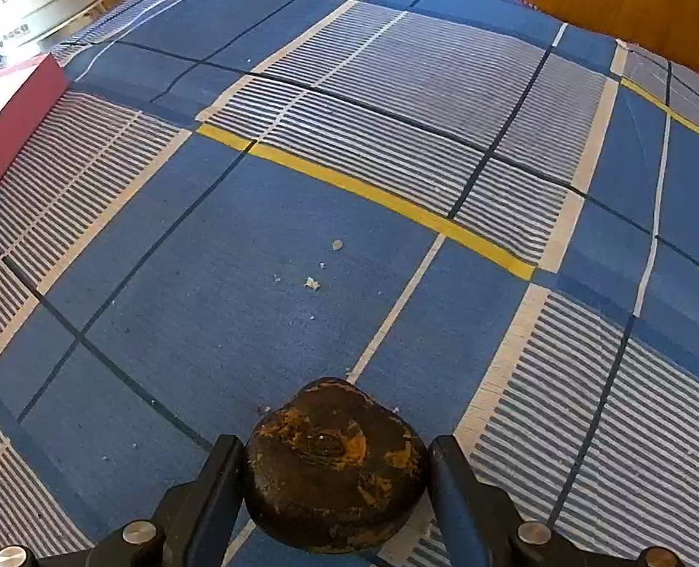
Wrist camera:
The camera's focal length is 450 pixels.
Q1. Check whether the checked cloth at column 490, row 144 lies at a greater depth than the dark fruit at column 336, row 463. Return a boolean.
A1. True

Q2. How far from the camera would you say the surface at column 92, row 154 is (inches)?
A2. 8.0 in.

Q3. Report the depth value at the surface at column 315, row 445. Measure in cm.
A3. 10.4 cm.

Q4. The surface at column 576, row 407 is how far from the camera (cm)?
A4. 12.7 cm.

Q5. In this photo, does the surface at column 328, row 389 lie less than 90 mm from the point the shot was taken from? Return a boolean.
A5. False

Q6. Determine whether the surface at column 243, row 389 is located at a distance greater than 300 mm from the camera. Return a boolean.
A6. False

